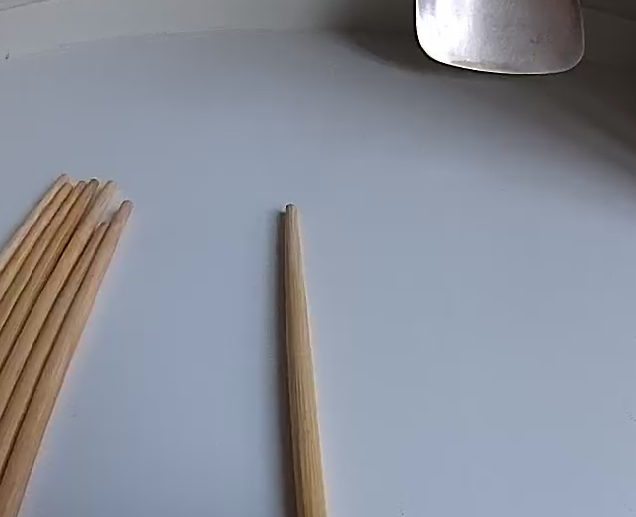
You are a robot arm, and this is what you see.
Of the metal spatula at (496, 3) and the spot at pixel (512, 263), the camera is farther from the metal spatula at (496, 3).
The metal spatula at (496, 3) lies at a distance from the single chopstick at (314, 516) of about 0.285 metres.
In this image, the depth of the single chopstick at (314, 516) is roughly 0.128 metres.
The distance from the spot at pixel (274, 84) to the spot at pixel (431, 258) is 0.161 metres.
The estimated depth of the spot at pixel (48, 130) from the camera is 0.290 metres.
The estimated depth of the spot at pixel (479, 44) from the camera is 0.315 metres.
